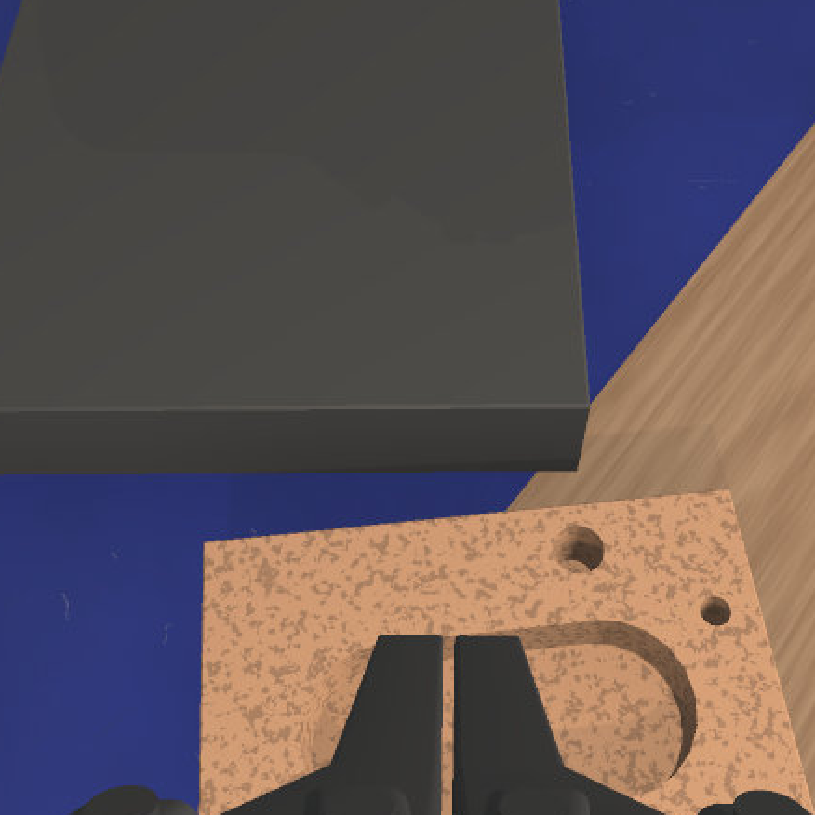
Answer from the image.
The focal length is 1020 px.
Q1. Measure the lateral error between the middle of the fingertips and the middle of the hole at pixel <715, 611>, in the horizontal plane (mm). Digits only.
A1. 81

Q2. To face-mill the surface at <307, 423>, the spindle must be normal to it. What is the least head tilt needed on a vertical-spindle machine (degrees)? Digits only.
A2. 90

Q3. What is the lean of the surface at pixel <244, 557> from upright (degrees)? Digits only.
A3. 90

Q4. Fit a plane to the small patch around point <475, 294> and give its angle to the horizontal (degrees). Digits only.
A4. 0

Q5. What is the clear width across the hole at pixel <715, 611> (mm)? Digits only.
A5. 7

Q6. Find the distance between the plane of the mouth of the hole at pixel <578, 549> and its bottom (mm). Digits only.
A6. 22

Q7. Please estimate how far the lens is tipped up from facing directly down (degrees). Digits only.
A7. 30

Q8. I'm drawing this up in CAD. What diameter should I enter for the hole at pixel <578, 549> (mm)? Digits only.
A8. 12

